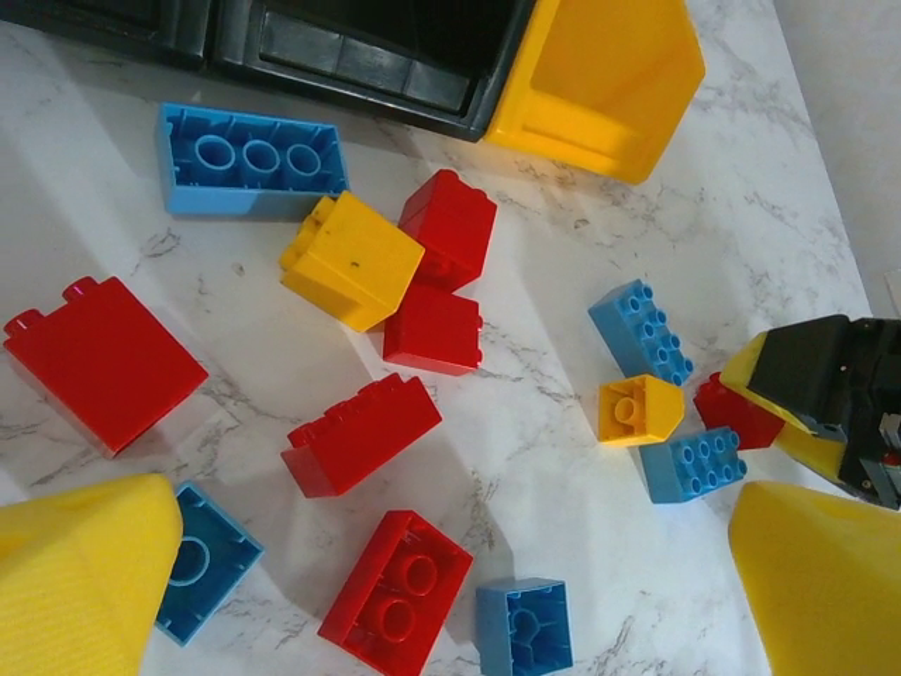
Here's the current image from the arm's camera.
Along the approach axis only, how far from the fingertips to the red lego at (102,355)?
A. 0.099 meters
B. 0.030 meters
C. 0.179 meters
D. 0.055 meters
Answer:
D. 0.055 meters
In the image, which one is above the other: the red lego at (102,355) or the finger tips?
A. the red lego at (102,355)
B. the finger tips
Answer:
A. the red lego at (102,355)
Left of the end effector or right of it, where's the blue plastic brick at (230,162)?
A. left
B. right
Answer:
A. left
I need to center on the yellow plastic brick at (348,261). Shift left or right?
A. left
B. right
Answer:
A. left
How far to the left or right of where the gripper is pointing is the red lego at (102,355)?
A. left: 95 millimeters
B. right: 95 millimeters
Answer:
A. left: 95 millimeters
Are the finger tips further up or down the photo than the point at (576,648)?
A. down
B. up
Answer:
B. up
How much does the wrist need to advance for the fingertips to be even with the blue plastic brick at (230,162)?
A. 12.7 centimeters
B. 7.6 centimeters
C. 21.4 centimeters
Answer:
A. 12.7 centimeters
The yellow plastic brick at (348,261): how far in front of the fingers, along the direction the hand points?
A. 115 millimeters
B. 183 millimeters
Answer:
A. 115 millimeters
